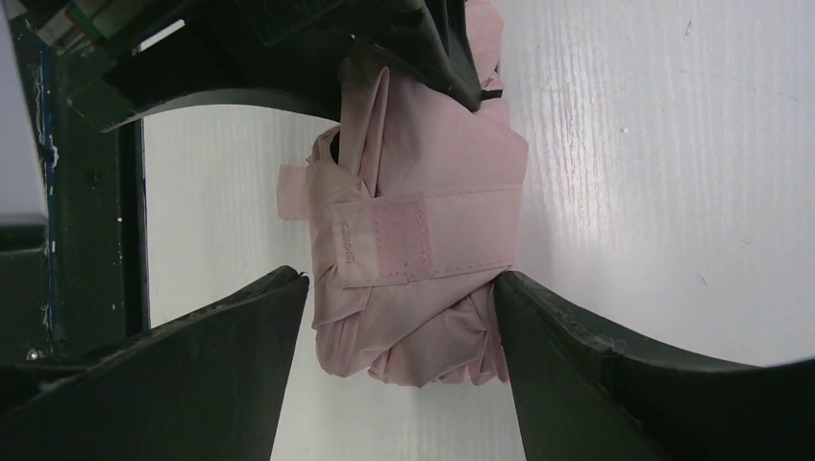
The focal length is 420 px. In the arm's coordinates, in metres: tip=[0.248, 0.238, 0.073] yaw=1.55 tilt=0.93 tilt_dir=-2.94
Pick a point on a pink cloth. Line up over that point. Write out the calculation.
Pink cloth: at (411, 210)
Going straight down, the gripper lands at: (397, 279)
Error right in the image ≈ 0.006 m
Error up in the image ≈ 0.024 m
Image right, in the arm's axes = (cos(yaw), sin(yaw)) = (cos(1.55), sin(1.55)) = (0.021, 1.000)
Image up, in the arm's axes = (-sin(yaw), cos(yaw)) = (-1.000, 0.021)
Move = error right × image right + error up × image up = 0.006 × (0.021, 1.000) + 0.024 × (-1.000, 0.021) = (-0.024, 0.007) m
Goal = tip + move = (0.248, 0.238) + (-0.024, 0.007) = (0.224, 0.245) m
Distance to move = √((-0.024)² + 0.007²) = 0.025 m
Lined up before moving (within 0.02 m)? 0.025 ≥ 0.02, so no
